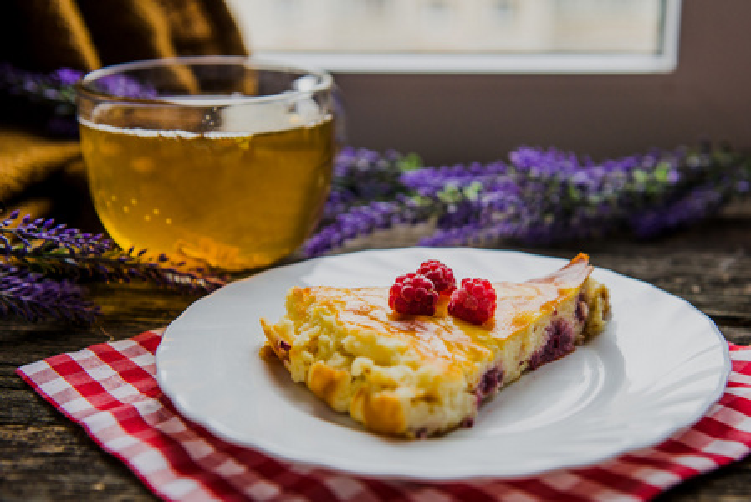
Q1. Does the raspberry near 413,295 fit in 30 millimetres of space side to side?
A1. yep

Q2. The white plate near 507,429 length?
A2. I'd guess 190 millimetres.

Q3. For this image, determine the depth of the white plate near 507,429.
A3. Depth: 430 millimetres.

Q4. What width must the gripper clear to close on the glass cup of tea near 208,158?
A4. 104 millimetres

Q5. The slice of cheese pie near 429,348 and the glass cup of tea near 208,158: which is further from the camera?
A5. The farther one is the glass cup of tea.

